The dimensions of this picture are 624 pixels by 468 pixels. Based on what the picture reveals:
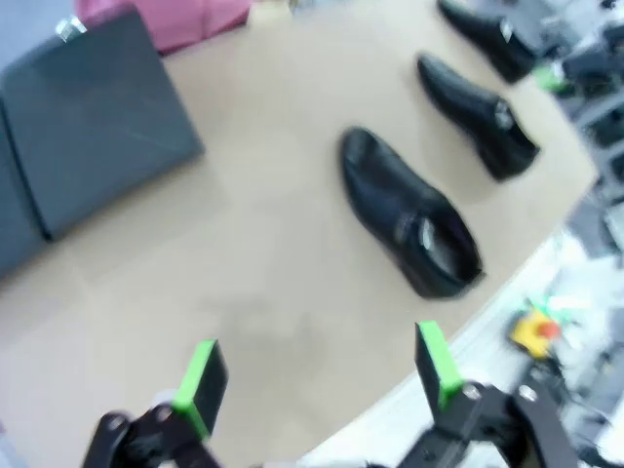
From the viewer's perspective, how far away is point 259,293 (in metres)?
0.43

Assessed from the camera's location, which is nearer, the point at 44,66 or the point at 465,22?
the point at 44,66

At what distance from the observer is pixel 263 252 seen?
1.440 ft

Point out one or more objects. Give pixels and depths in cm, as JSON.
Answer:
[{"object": "stand", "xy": [89, 128], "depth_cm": 34.3}, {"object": "shoes", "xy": [409, 224], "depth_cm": 40.5}]

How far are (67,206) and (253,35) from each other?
1.288 ft

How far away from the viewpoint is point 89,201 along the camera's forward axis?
34.5 centimetres

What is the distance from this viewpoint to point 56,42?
317mm

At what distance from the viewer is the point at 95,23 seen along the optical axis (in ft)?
1.10

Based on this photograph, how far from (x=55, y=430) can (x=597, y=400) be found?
1.10 metres

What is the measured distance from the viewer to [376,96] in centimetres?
53.2

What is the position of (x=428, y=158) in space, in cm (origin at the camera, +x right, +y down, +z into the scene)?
(17.9, -12.7, 52.5)

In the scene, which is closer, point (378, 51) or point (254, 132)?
point (254, 132)

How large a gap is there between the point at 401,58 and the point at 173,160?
436 mm

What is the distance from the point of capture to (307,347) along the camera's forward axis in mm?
425

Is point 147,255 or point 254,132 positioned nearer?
point 147,255

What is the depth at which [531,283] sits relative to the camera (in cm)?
66.9

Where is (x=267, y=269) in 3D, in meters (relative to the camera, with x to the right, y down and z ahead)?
(-0.057, 0.037, 0.436)

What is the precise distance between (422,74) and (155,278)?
1.713 feet
